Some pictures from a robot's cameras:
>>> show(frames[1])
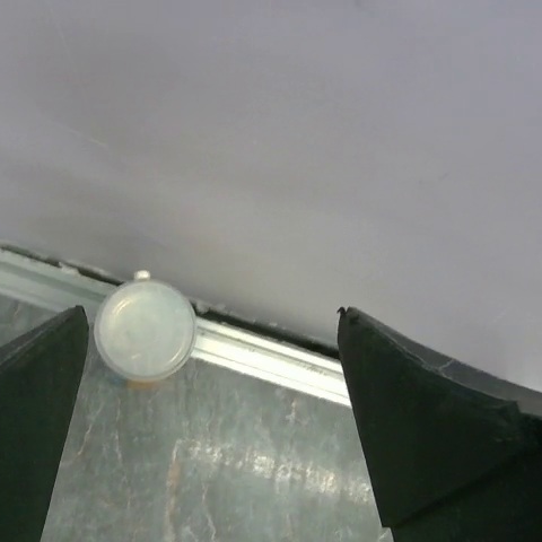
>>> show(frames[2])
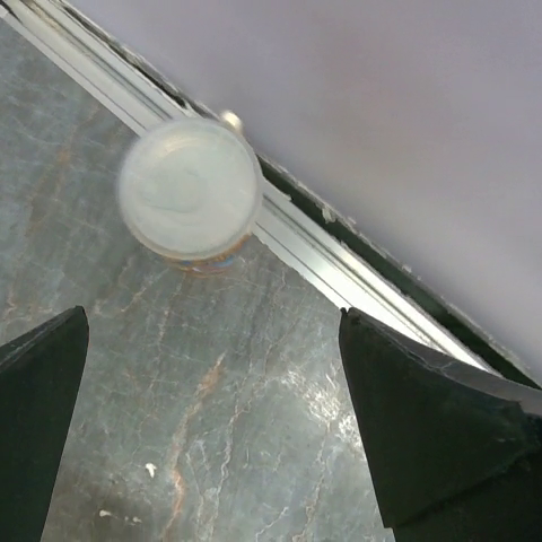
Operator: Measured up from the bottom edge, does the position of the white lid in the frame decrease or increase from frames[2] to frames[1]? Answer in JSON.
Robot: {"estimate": "decrease"}
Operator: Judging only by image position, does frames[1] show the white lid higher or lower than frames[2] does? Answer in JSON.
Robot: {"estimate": "lower"}
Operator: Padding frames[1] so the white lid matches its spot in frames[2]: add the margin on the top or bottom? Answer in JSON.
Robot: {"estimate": "bottom"}
